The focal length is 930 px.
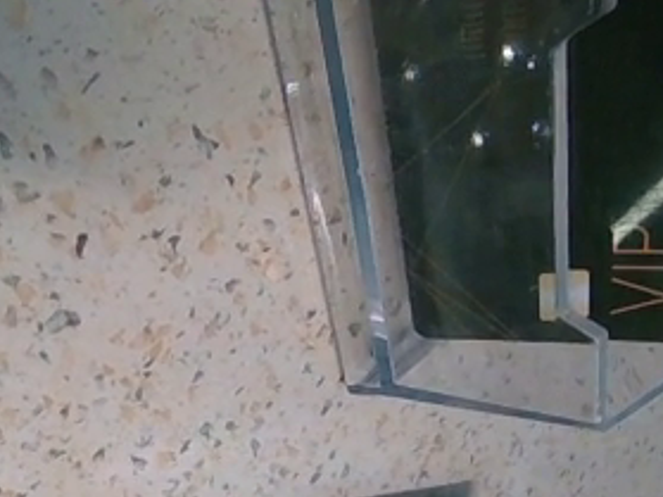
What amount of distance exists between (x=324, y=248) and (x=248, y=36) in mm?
45

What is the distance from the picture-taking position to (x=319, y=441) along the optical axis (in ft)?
0.632

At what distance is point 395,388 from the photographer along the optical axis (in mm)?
200

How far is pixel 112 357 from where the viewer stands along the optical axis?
0.145m

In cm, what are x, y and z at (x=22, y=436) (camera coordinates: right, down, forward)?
(-4.7, 2.9, 13.5)

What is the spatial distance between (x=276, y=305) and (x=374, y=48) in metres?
0.048

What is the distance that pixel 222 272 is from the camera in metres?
0.157

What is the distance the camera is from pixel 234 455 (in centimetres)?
17.4

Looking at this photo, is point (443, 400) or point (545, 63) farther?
point (443, 400)

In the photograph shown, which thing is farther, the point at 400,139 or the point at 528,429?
the point at 528,429

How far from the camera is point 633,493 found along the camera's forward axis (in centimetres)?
33.9

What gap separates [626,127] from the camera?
15.2 centimetres

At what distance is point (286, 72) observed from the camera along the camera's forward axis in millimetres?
155

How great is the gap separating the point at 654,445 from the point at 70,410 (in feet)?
0.822

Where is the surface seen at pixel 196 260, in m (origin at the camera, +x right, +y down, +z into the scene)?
(-0.022, 0.002, 0.152)

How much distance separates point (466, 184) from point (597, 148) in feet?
0.075

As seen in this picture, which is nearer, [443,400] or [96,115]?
[96,115]

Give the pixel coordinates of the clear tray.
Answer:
(314,46)
